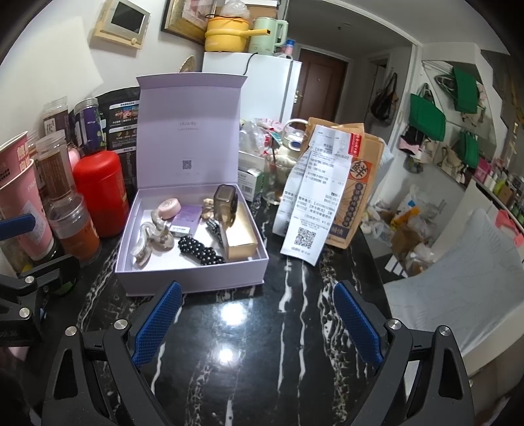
Carrying the red canister to the receipt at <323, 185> means a horizontal move to the right in the frame.
The side of the image the red canister must move toward to reach the lilac gift box at <190, 113> is the right.
Looking at the image, the lilac gift box at <190, 113> is positioned relative to the red canister in this vertical direction: up.
Vertical direction of the lilac gift box at <190, 113> from the receipt in the frame: up
